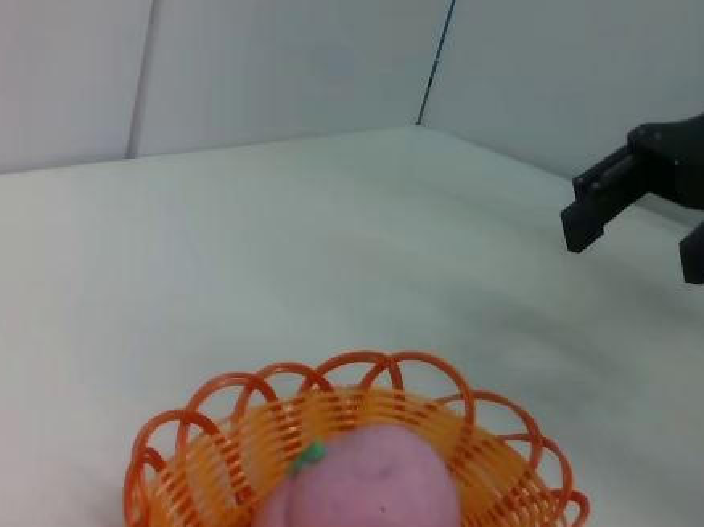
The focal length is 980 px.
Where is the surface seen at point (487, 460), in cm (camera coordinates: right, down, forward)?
(4.8, 7.0, 35.0)

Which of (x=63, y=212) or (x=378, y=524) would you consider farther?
(x=63, y=212)

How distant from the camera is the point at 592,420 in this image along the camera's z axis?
1.481ft

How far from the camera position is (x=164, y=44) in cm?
59.2

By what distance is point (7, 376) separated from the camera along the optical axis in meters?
0.363

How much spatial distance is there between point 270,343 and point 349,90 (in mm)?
382

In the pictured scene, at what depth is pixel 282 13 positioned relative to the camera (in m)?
0.668

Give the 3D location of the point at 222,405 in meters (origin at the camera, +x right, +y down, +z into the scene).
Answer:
(-0.050, 0.056, 0.383)

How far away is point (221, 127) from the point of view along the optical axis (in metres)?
0.671

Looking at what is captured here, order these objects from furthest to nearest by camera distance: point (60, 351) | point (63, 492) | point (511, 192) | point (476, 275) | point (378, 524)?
point (511, 192), point (476, 275), point (60, 351), point (63, 492), point (378, 524)

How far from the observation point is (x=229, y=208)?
58.0 centimetres

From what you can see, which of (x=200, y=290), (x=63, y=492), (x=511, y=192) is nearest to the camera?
(x=63, y=492)

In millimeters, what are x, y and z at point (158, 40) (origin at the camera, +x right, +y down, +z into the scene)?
(-115, -133, 588)

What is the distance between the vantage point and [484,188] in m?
0.764

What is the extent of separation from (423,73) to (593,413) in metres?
0.471

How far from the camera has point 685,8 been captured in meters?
0.783

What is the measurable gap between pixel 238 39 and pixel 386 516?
441 mm

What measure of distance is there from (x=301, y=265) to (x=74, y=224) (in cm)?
11.8

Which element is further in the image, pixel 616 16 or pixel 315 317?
pixel 616 16

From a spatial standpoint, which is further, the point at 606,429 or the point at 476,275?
the point at 476,275

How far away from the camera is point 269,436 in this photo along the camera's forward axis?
0.320 meters

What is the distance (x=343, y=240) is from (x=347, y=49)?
227 mm

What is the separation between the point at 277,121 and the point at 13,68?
0.776ft
